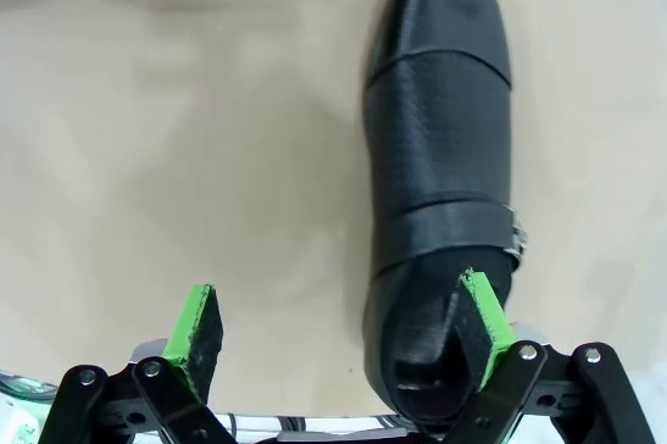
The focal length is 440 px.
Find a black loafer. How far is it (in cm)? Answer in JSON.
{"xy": [438, 77], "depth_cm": 20.7}
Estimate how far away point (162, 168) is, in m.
0.247
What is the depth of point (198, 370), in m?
0.106
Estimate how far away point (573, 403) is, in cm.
8.4
